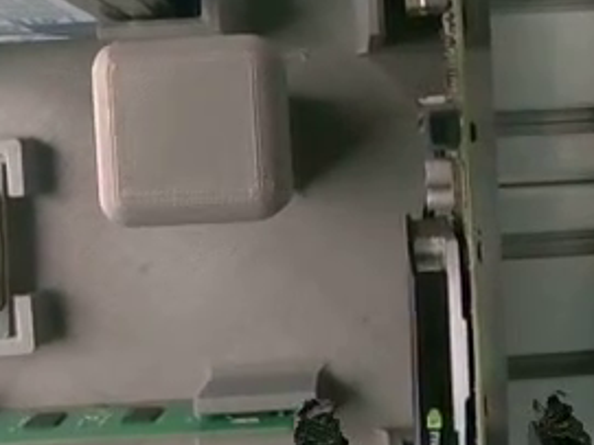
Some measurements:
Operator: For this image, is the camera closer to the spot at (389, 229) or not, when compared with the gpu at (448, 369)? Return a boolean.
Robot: false
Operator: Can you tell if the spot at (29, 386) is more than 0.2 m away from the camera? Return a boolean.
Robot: true
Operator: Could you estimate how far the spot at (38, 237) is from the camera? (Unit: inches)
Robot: 11.1 in
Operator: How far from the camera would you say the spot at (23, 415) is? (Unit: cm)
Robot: 27.9 cm
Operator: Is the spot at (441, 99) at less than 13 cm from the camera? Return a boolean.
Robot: false
